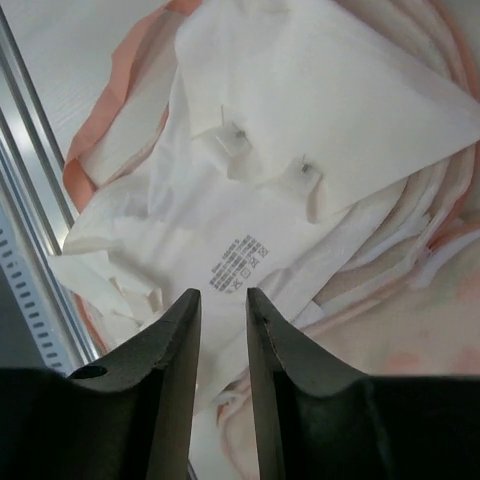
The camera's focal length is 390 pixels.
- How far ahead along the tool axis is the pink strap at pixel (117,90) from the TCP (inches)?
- 7.4in
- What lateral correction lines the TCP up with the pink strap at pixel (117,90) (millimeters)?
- left by 79mm
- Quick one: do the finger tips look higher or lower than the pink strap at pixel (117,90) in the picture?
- lower
